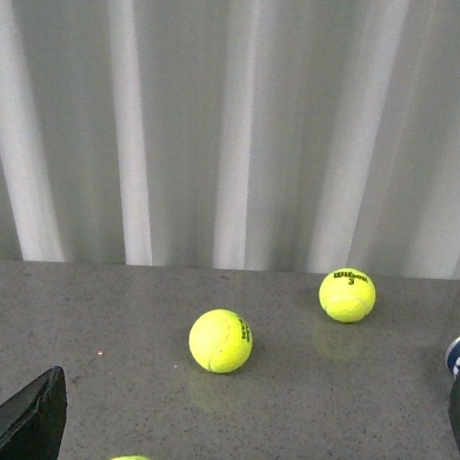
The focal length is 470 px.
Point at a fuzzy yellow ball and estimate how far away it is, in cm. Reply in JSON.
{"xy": [346, 291], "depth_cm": 57.4}
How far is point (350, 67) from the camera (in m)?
0.56
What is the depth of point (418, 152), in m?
0.62
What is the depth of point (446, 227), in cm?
67.0
